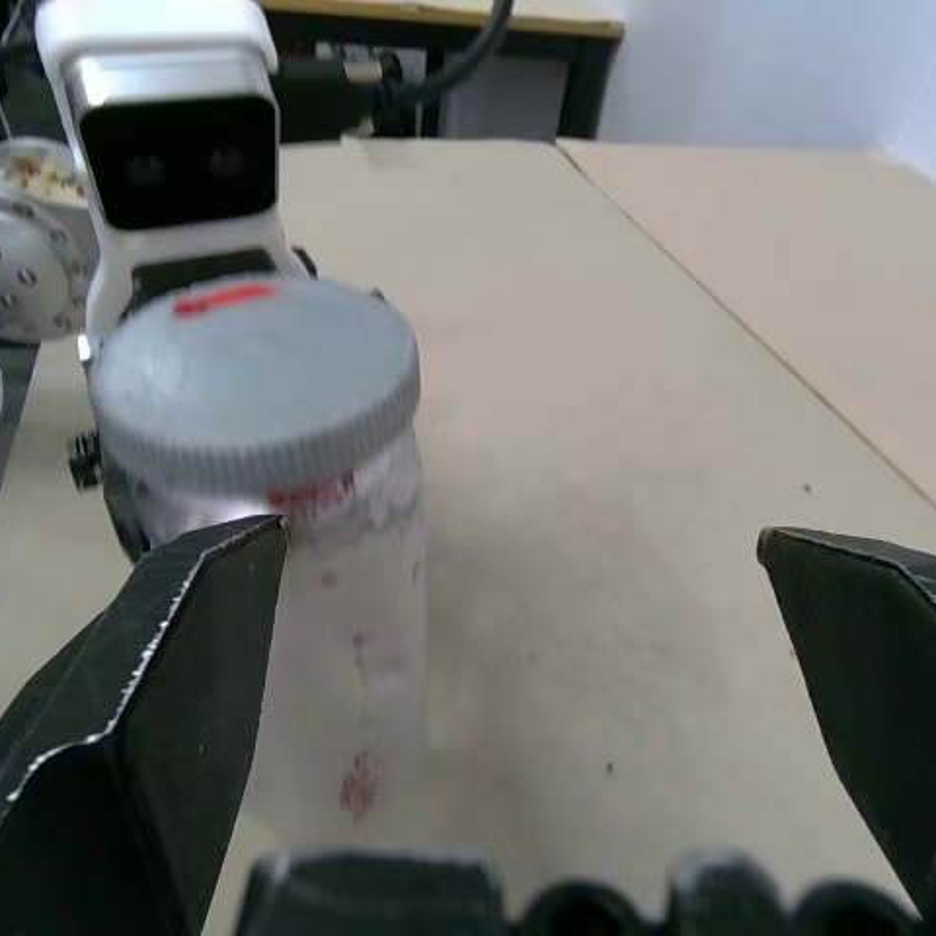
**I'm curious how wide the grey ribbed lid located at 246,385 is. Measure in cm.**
4.9 centimetres

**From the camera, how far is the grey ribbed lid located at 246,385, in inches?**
4.4 inches

